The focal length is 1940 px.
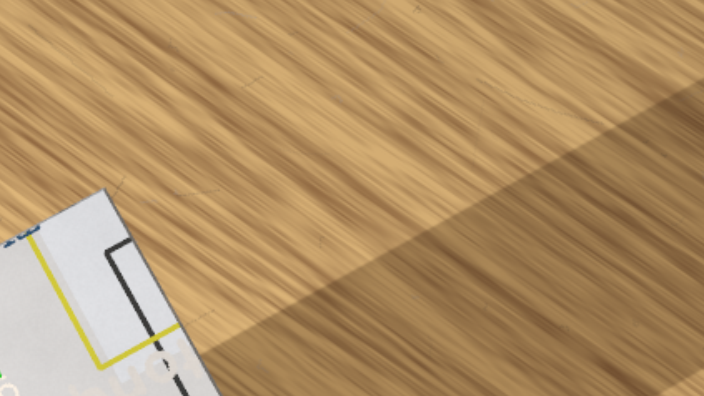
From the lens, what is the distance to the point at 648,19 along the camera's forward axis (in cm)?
67.7

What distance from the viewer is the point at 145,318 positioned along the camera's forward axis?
46.4 cm

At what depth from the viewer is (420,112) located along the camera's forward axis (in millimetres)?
667

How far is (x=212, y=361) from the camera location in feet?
2.095

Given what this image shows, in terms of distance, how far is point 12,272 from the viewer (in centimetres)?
46.9

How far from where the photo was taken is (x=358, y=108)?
0.668 meters
